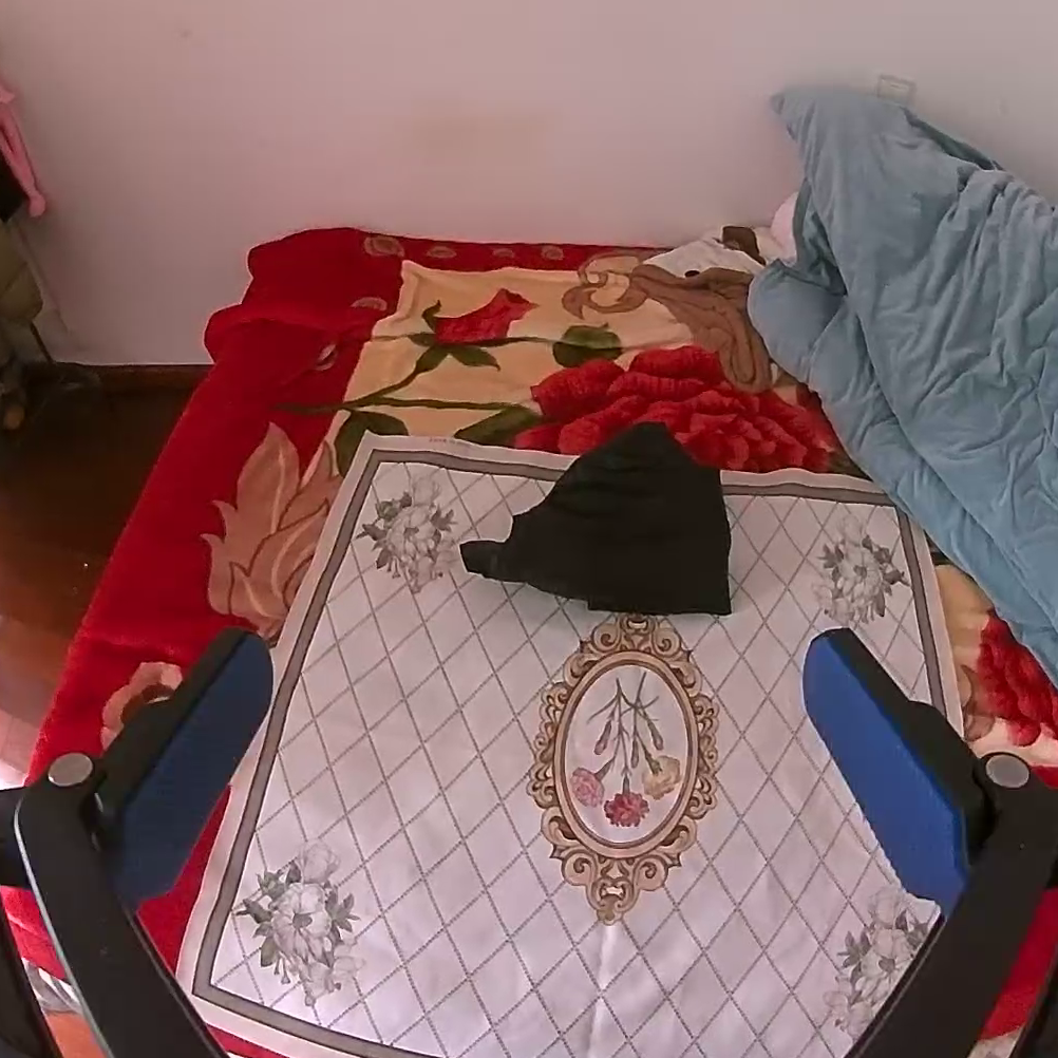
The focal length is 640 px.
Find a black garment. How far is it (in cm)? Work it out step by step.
Position in the image: (620, 530)
Edge pixels: (596, 448), (596, 610)
Span in pixels = 610 - 448 = 162 px
Actual span ≈ 20.7 cm
Depth = focal length · actual span / span in pixels = 640 · 20.7 / 162 = 81.8 cm
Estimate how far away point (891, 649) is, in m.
0.70
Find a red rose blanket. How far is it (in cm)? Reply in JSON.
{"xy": [446, 340], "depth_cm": 110.5}
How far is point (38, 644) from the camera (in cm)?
108.7
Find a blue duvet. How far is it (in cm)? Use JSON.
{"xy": [995, 382], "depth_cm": 75.2}
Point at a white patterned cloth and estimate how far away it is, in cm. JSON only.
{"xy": [488, 783], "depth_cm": 61.4}
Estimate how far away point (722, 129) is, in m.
1.09
